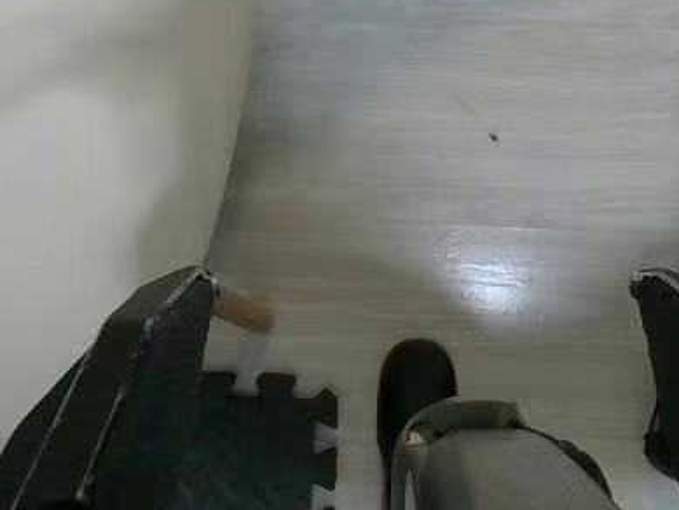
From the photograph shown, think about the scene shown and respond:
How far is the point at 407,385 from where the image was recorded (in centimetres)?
63.0

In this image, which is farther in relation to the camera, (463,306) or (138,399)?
(463,306)

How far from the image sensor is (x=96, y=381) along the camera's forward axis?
80 mm

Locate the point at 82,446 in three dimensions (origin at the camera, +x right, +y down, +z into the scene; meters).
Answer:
(-0.025, 0.019, 0.074)

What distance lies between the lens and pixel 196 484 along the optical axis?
2.115 feet

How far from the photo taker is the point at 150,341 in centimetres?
8.6

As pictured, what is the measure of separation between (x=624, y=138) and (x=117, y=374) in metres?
0.631

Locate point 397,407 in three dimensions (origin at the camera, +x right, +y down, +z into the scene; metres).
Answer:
(0.051, 0.132, 0.630)

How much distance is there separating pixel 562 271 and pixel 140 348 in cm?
60.2

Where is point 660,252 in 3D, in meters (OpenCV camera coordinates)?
(0.294, -0.002, 0.635)

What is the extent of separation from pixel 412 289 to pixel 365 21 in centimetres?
24.8

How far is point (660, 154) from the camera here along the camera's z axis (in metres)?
0.630

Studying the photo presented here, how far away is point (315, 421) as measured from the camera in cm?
64.9

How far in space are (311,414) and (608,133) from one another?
36.9 centimetres

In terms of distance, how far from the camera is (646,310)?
4.20 inches

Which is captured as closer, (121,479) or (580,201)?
(121,479)

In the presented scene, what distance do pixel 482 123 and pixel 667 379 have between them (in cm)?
56.4

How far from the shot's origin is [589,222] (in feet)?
2.091

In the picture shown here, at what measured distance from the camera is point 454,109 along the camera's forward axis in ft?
2.099

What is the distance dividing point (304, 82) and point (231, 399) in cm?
29.2

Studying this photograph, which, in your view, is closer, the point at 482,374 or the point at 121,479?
the point at 121,479
